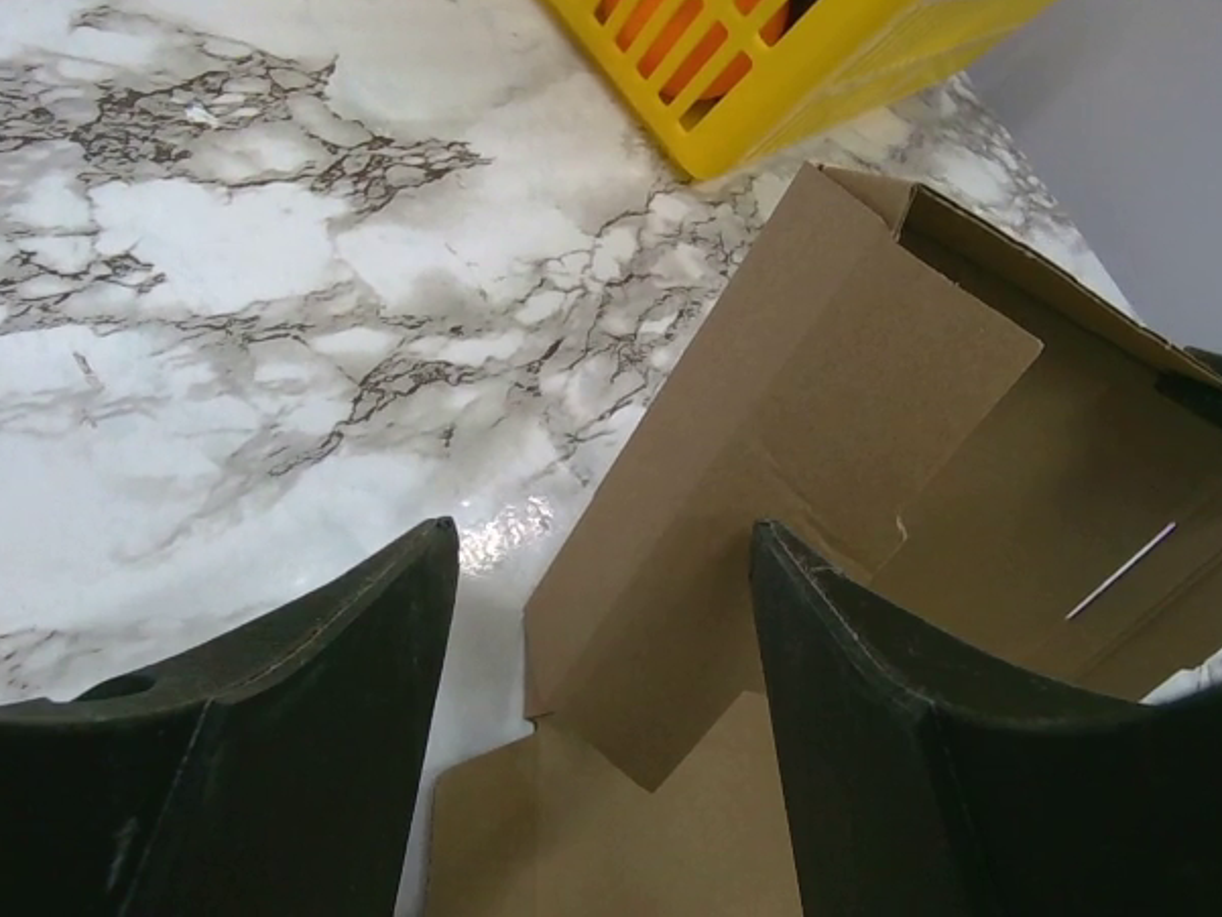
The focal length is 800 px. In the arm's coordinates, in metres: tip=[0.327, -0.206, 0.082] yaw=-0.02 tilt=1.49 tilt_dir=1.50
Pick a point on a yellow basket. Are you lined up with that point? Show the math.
Yellow basket: at (830, 31)
Going straight down, the gripper lands at: (462, 643)
Offset right in the image ~ 0.065 m
Offset up in the image ~ 0.196 m
Image right, in the arm's axes = (cos(yaw), sin(yaw)) = (cos(-0.02), sin(-0.02)) = (1.000, -0.020)
Image up, in the arm's axes = (-sin(yaw), cos(yaw)) = (0.020, 1.000)
Move = offset right * image right + offset up * image up = 0.065 * (1.000, -0.020) + 0.196 * (0.020, 1.000) = (0.069, 0.195) m
New position = tip + move = (0.327, -0.206) + (0.069, 0.195) = (0.396, -0.011) m
Length of the move = sqrt(0.069**2 + 0.195**2) = 0.207 m
Lined up (within 0.02 m)? 0.207 >= 0.02, so no
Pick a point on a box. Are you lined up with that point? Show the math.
Box: at (899, 387)
Going straight down, the gripper lands at: (462, 643)
Offset right in the image ~ 0.030 m
Offset up in the image ~ 0.017 m
Image right, in the arm's axes = (cos(yaw), sin(yaw)) = (cos(-0.02), sin(-0.02)) = (1.000, -0.020)
Image up, in the arm's axes = (-sin(yaw), cos(yaw)) = (0.020, 1.000)
Move = offset right * image right + offset up * image up = 0.030 * (1.000, -0.020) + 0.017 * (0.020, 1.000) = (0.030, 0.016) m
New position = tip + move = (0.327, -0.206) + (0.030, 0.016) = (0.357, -0.190) m
Length of the move = sqrt(0.030**2 + 0.016**2) = 0.034 m
Lined up (within 0.02 m)? 0.034 >= 0.02, so no
